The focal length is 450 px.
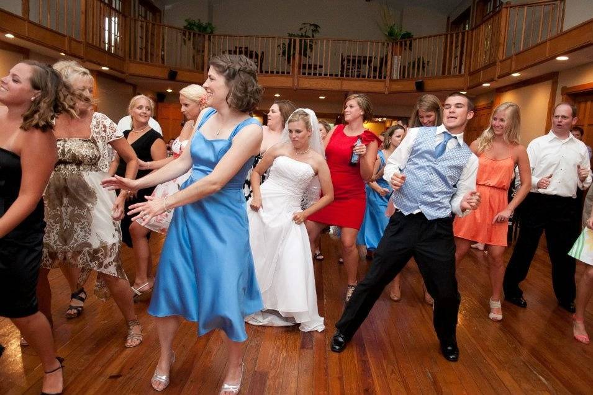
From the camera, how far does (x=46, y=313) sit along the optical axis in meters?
2.53

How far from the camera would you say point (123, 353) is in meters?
2.52

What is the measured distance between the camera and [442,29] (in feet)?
49.5

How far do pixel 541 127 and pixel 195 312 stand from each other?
8.54 meters

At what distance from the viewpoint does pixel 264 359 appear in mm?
2566

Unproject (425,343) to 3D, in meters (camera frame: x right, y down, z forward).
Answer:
(0.84, 0.95, 2.92)

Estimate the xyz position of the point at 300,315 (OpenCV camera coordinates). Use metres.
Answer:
(0.02, 0.78, 2.97)

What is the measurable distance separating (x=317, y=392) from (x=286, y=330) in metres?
0.79

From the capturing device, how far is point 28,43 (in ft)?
26.0

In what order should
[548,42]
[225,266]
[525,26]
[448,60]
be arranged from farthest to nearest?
[448,60], [525,26], [548,42], [225,266]

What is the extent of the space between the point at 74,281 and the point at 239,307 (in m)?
1.60

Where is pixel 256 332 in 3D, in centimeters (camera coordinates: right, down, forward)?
(-27, 89, 296)

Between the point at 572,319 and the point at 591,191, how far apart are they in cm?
123

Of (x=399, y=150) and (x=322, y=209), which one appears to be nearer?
(x=399, y=150)

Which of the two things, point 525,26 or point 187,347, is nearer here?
point 187,347

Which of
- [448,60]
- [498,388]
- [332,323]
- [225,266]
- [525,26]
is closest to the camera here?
[225,266]

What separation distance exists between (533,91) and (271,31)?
9833 millimetres

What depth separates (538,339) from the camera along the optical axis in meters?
3.09

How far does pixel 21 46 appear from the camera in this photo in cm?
820

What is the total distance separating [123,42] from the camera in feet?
36.5

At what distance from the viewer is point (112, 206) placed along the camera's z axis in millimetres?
2490

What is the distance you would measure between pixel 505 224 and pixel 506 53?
8987 millimetres
